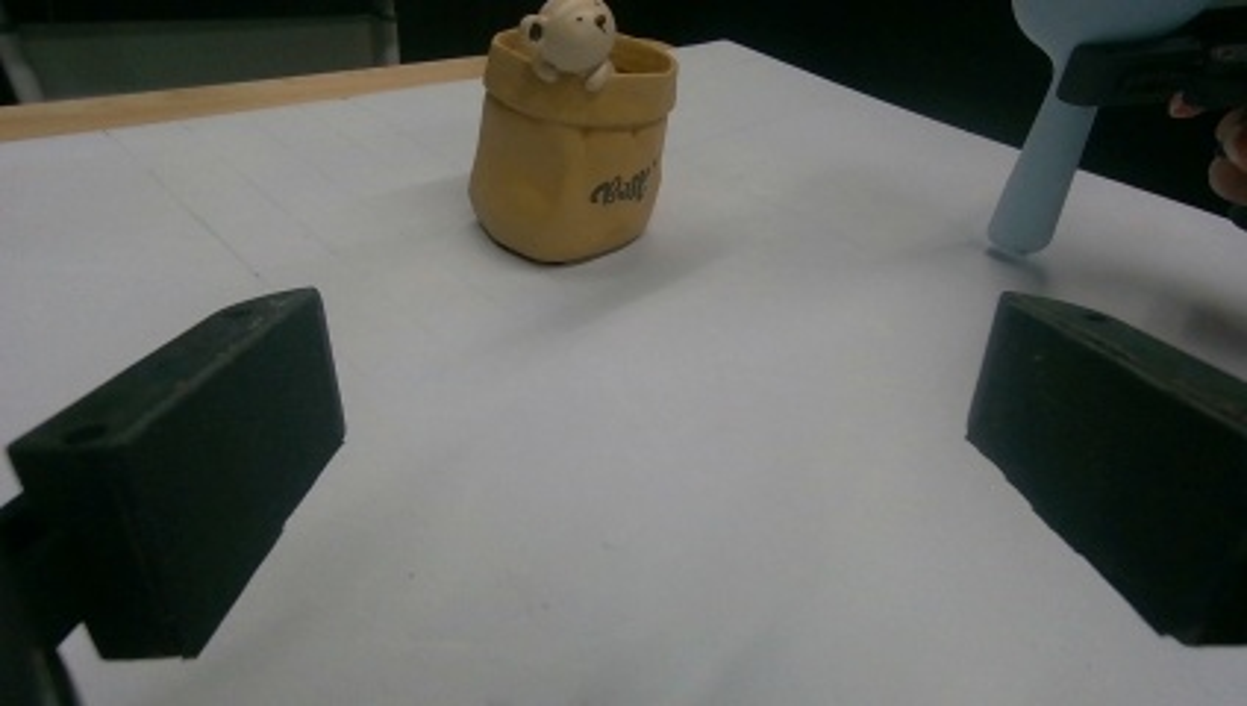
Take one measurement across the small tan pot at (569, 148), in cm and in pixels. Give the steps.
True size ≈ 7.1 cm
Edges: (556, 260), (581, 76)
Apparent size = √((581 − 556)² + (260 − 76)²) = 186 px
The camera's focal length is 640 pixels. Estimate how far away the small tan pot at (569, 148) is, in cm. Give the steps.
Distance from the camera = focal length × true size ÷ apparent size = 640 × 7.1 ÷ 186 = 24.4 cm
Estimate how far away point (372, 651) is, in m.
0.14
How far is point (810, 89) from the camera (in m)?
0.55
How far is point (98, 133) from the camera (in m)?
0.30
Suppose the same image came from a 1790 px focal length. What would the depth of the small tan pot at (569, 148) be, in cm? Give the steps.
Distance from the camera = focal length × true size ÷ apparent size = 1790 × 7.1 ÷ 186 = 68.3 cm
